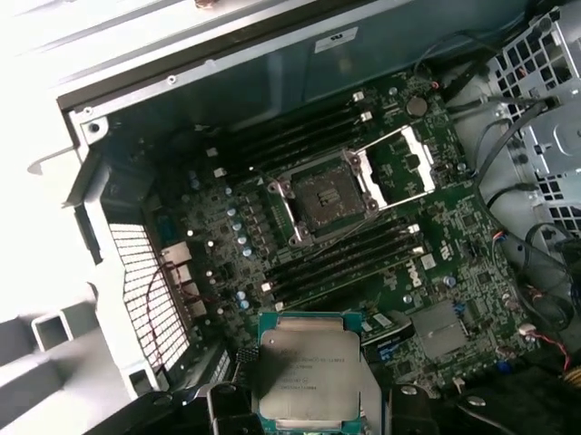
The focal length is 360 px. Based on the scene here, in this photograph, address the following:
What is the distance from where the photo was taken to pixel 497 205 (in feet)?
1.21

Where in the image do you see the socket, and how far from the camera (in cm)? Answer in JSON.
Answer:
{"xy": [326, 198], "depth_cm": 34.9}

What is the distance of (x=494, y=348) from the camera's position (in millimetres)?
350

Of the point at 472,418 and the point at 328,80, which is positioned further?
the point at 328,80

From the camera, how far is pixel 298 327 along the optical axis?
0.503 ft

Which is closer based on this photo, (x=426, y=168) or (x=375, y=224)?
(x=426, y=168)

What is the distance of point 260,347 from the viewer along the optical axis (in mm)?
152

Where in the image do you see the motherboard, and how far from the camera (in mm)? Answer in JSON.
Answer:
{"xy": [437, 273], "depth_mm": 351}

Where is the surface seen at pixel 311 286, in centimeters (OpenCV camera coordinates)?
(2.2, 6.2, 34.3)

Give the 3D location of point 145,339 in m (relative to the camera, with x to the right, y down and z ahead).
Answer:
(-0.087, 0.072, 0.218)

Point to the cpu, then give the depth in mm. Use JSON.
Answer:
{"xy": [310, 372], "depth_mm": 151}

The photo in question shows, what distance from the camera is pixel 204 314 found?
33.6 centimetres

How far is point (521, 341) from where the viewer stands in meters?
0.35

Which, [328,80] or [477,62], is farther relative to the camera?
[477,62]

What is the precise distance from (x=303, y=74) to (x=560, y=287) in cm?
31.3

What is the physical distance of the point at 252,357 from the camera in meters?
0.14

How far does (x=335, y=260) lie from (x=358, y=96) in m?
0.16

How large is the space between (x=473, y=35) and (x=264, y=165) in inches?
8.97

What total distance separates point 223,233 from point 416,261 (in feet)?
0.62

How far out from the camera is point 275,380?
15.1cm
